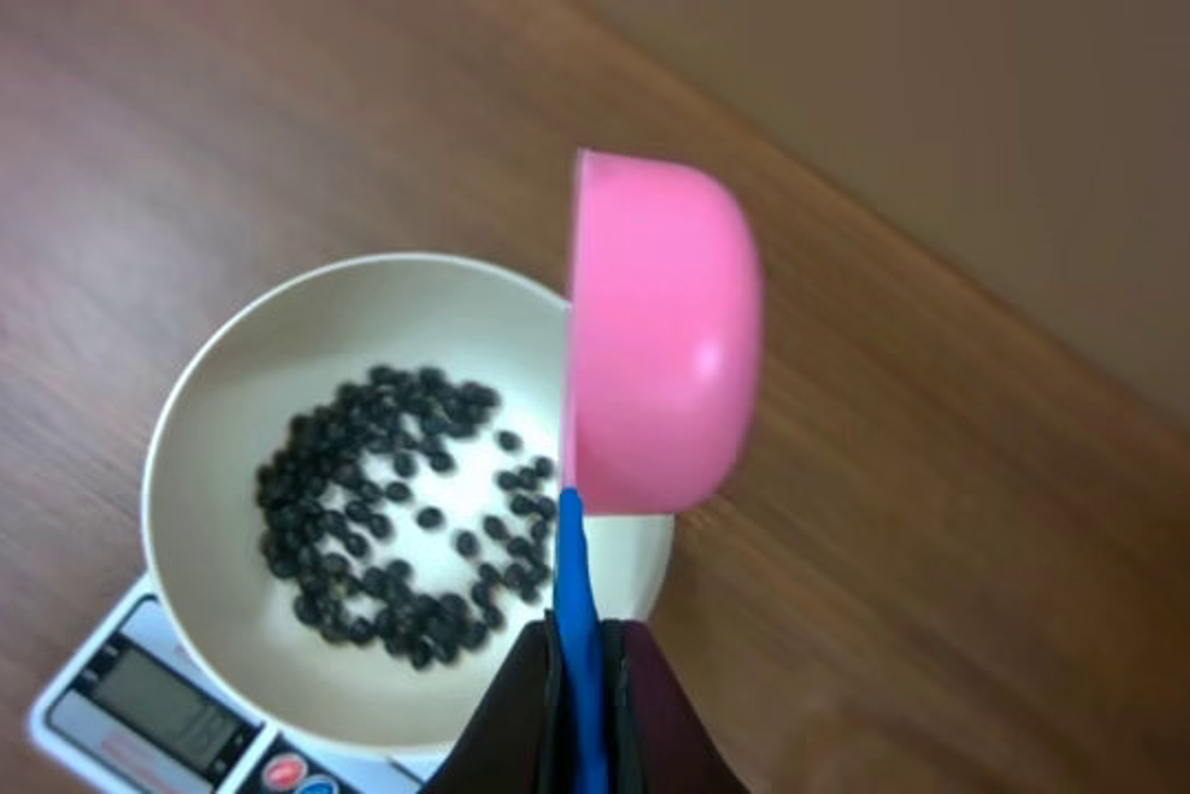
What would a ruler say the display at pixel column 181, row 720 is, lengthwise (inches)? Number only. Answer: 2.0
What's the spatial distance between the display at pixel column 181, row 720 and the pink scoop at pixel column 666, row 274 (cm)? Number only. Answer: 26.2
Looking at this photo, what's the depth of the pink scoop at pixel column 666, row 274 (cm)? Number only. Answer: 12.1
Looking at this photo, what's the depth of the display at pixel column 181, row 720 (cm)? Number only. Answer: 26.6
